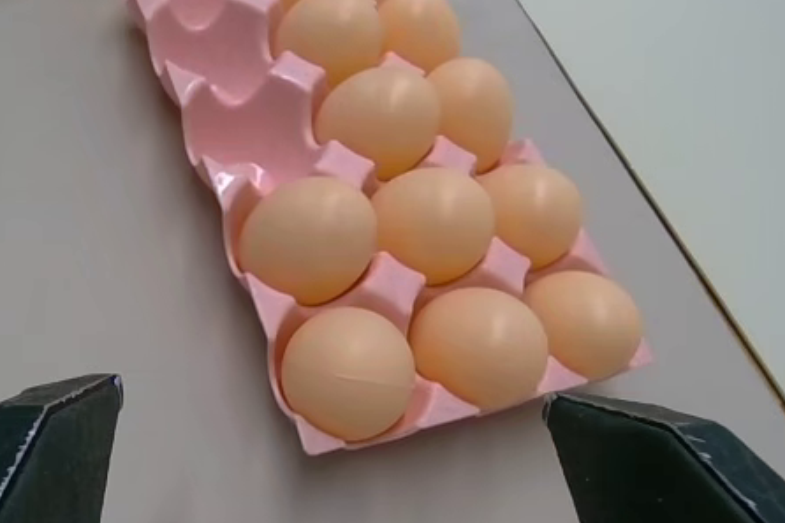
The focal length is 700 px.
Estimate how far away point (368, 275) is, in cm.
21.4
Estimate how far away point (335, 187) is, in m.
0.210
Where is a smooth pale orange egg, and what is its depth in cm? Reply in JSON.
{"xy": [479, 344], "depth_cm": 20.6}
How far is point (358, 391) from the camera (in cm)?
18.6
